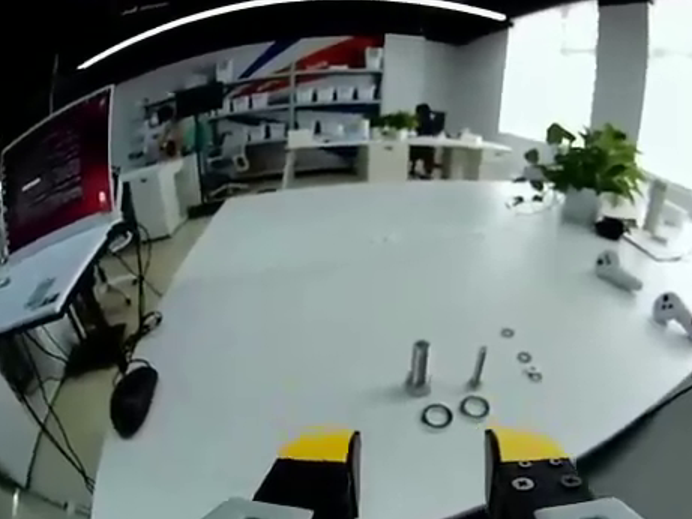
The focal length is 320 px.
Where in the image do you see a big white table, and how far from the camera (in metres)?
[306,300], 0.527 metres

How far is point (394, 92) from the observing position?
4756 millimetres

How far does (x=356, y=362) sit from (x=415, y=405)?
10.0 centimetres

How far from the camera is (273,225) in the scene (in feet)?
2.883

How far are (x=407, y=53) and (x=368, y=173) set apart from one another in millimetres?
3172

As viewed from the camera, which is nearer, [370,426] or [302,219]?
[370,426]

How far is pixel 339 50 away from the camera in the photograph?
4630 mm

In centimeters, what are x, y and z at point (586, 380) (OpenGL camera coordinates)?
(30.7, -15.6, -30.4)

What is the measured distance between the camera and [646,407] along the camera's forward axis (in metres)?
0.235

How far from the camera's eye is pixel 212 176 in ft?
14.241

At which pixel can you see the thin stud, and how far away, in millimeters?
(479,368), 316 millimeters

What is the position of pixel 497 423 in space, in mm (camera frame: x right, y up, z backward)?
(157, -177, -280)

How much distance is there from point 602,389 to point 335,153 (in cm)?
522.2

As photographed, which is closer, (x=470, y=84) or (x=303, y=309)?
(x=303, y=309)

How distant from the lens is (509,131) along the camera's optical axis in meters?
3.510

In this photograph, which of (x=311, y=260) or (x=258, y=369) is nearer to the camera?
(x=258, y=369)

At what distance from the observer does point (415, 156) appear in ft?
13.046

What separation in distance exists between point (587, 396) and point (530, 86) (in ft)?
13.106

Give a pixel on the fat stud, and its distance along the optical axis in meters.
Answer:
(419, 368), 0.322 meters

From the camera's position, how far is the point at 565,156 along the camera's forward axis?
812mm
